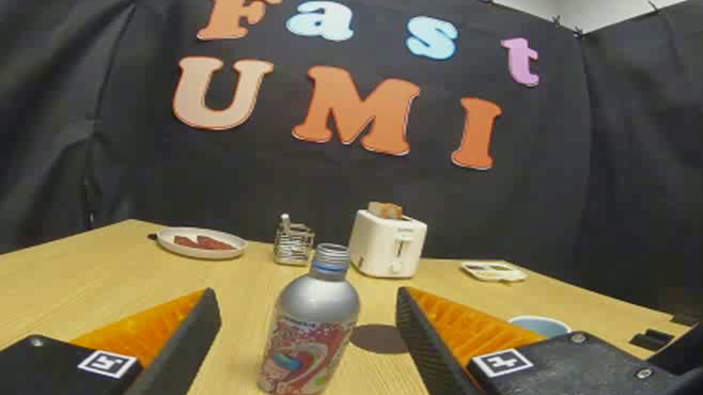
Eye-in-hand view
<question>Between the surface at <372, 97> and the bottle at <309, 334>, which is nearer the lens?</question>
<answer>the bottle at <309, 334></answer>
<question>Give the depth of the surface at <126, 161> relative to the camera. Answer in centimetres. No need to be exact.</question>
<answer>82 cm</answer>
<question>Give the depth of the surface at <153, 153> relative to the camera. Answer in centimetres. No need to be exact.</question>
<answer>83 cm</answer>
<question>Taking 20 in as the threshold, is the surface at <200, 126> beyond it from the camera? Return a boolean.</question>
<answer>true</answer>
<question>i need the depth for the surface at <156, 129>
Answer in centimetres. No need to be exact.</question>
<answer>83 cm</answer>
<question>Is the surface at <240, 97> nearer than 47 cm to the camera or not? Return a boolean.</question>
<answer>false</answer>
